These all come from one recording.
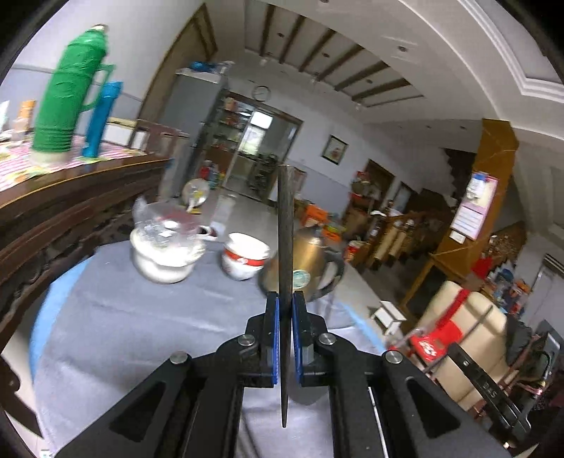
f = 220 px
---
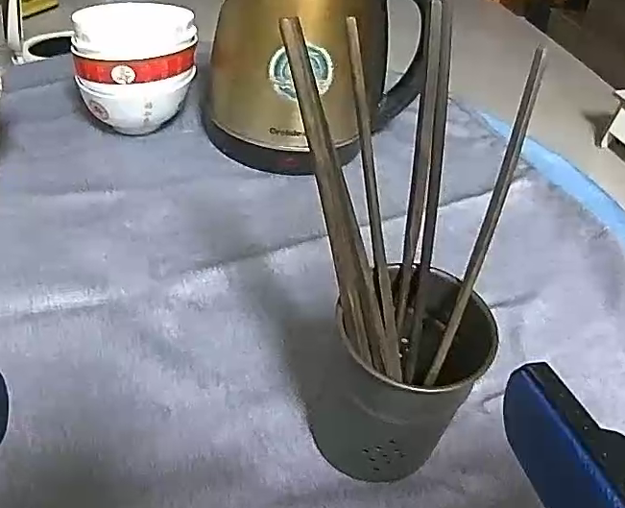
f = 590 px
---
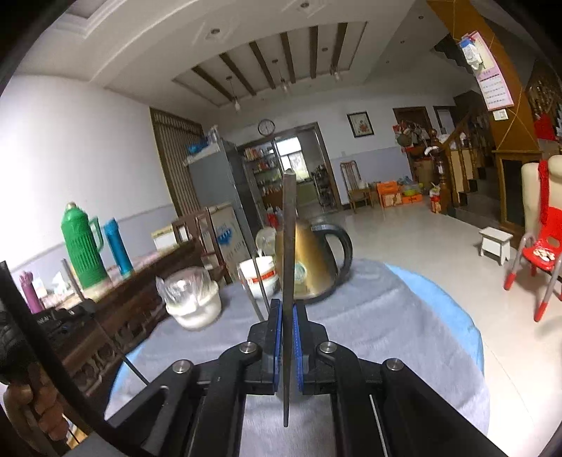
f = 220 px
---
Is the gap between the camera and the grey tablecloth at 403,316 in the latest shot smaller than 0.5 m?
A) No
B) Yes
B

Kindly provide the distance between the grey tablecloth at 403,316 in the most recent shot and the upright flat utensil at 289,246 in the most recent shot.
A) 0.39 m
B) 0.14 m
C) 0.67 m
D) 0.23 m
A

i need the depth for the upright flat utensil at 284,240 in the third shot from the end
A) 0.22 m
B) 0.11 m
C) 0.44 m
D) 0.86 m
B

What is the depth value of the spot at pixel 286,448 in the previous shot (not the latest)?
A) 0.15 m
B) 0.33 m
B

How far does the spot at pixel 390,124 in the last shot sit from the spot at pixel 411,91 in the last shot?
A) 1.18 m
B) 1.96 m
A

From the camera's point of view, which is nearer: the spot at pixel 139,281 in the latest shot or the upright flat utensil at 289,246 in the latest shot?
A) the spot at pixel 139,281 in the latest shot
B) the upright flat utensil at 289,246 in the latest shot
B

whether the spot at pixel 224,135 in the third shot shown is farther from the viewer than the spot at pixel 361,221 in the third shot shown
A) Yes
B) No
A

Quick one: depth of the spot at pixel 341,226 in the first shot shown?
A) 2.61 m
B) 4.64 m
B

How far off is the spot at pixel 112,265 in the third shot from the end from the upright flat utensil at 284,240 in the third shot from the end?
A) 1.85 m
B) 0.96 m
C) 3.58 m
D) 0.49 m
D

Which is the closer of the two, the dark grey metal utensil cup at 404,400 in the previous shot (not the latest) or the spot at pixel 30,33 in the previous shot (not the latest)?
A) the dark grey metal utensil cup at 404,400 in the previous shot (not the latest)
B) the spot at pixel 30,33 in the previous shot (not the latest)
A

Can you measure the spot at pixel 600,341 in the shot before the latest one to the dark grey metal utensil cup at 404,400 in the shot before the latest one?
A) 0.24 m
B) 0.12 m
A

